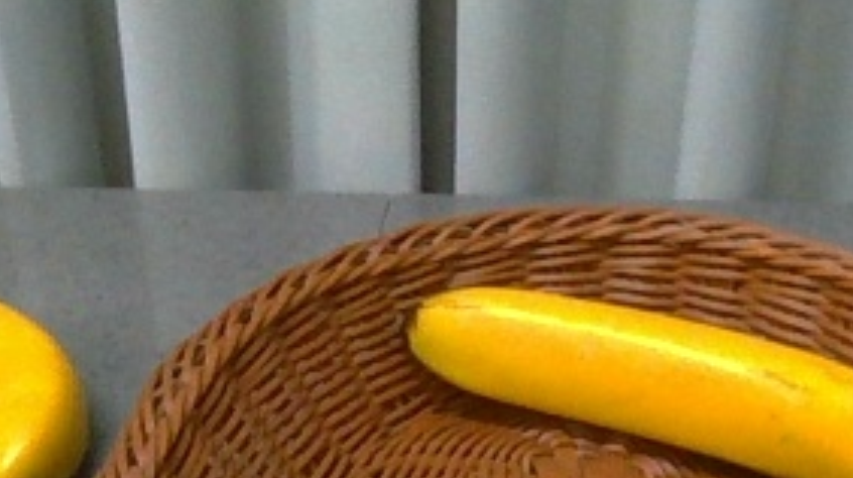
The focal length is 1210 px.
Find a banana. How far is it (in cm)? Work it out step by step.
Pixel: (839, 431)
Edge pixels: (689, 446), (725, 330)
Size in pixels = sqrt((725 - 689)^2 + (446 - 330)^2) = 121 px
Actual size: about 3.8 cm
Depth = focal length * actual size / size in pixels = 1210 * 3.8 / 121 = 38.0 cm
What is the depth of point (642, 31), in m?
0.630
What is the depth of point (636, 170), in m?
0.668
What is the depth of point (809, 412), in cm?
35.3
